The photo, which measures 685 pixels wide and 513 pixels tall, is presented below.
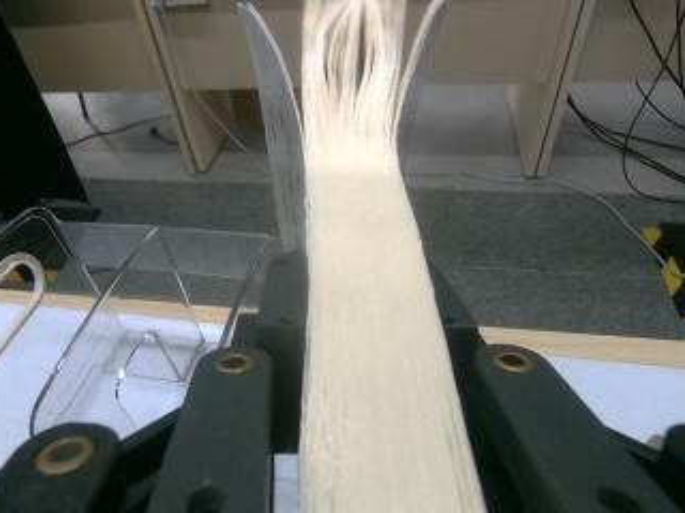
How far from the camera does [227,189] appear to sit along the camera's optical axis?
5.377 feet

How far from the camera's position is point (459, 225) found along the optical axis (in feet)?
4.774

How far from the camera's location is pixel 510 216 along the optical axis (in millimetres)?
1475

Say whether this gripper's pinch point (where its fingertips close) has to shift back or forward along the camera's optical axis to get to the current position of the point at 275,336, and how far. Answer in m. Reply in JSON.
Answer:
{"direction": "back", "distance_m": 0.033}

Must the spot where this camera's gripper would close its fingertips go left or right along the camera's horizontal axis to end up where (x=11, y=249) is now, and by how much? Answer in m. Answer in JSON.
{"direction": "left", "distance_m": 0.208}

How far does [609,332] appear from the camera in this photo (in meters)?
1.167

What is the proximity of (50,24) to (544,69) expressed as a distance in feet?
4.911

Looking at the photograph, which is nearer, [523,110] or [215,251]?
[215,251]

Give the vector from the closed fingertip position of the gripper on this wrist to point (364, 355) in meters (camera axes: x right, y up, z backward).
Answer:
(0.004, -0.009, 0.040)

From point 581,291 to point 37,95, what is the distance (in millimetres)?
1513

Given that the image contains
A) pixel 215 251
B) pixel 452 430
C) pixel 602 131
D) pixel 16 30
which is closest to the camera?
pixel 452 430

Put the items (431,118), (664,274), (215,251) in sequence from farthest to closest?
(431,118) > (664,274) > (215,251)

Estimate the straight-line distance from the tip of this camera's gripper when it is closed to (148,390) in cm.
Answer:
29.2

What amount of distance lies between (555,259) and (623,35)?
0.601m

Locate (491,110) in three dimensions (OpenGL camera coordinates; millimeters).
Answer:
(601, 597, -1946)

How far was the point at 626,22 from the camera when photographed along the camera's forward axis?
1227 mm

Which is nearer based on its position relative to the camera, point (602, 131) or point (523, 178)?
point (523, 178)

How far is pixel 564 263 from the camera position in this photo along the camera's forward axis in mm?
1326

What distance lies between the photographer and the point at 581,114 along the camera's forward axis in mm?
1806

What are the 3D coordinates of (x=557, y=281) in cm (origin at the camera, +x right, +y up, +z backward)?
(56.9, -6.6, -128.4)

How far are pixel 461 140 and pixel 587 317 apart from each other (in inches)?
33.83

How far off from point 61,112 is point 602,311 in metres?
2.394

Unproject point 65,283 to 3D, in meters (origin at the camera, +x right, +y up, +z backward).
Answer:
(-0.205, -0.020, -0.328)

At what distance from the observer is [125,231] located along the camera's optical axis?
0.990 feet

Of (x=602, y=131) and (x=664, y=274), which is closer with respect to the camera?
(x=664, y=274)

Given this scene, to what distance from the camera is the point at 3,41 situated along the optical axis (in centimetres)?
106.1

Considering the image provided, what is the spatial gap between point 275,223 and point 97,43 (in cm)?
80.4
